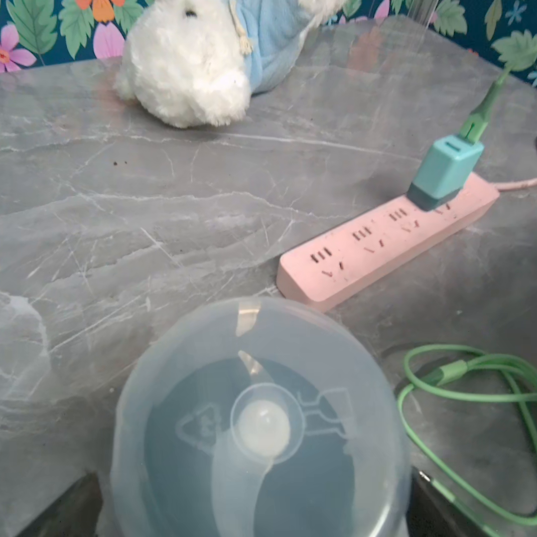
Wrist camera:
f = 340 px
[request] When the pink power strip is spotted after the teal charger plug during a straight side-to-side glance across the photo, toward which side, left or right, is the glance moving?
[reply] left
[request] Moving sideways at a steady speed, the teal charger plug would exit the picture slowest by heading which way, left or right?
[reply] left
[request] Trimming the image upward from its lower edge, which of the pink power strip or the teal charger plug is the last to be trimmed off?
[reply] the teal charger plug
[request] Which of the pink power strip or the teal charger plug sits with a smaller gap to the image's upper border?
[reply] the teal charger plug
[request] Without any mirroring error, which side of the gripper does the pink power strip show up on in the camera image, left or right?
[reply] right
